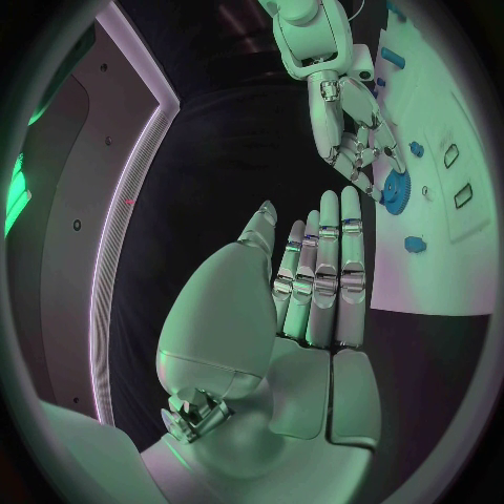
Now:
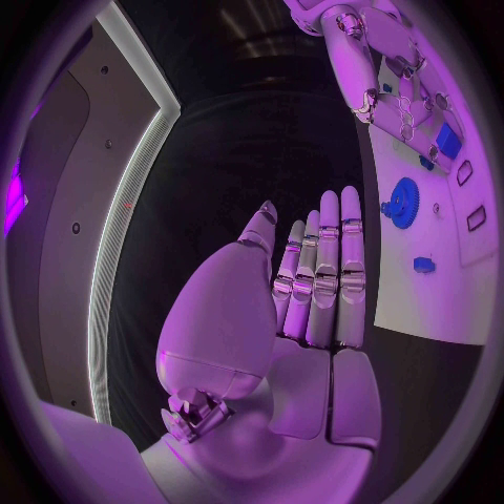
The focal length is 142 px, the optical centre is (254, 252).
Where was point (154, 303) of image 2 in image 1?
[156, 298]
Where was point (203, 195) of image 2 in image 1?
[203, 190]
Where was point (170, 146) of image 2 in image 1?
[170, 142]
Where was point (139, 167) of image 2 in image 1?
[138, 164]
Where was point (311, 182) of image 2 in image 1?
[309, 176]
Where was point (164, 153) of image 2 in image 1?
[163, 150]
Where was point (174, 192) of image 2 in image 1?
[175, 188]
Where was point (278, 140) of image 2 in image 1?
[277, 135]
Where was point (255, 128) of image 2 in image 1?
[254, 124]
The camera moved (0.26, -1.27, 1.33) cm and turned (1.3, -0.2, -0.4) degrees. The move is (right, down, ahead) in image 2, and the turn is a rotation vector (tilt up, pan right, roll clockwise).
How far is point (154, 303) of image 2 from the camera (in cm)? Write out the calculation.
In image 1: (156, 298)
Lens distortion: too large to triangulate
Depth by eye: about 68.2 cm
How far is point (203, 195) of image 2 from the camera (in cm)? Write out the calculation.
In image 1: (203, 190)
Lens distortion: too large to triangulate
Depth by eye: about 77.0 cm
